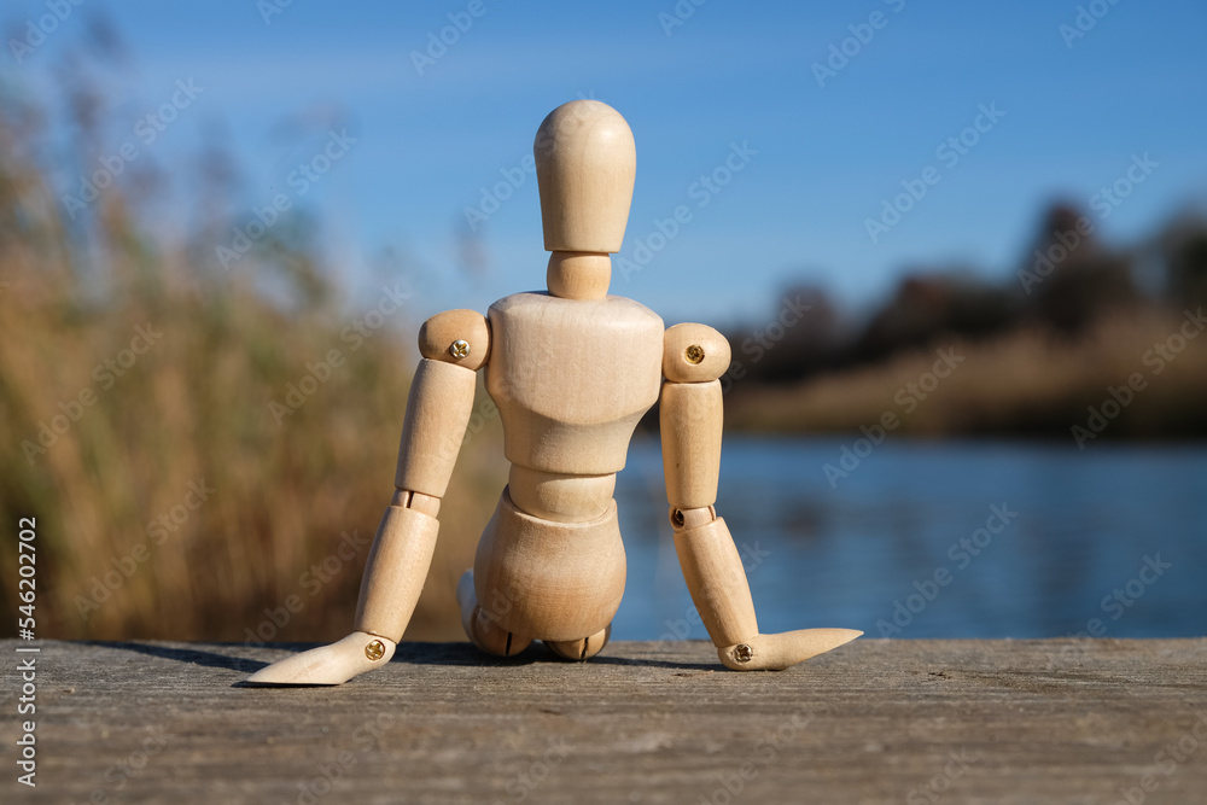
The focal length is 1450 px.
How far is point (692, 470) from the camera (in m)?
0.29
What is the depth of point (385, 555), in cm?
27.8
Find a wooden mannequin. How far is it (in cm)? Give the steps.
Location: (563, 443)
Edge pixels: (519, 651), (621, 120)
Size in the image = sqrt((621 - 519)^2 + (651 - 120)^2) = 541 px
True size ≈ 10.5 cm
Distance from the camera = focal length * true size / size in the image = 1450 * 10.5 / 541 = 28.1 cm
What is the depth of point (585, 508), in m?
0.28
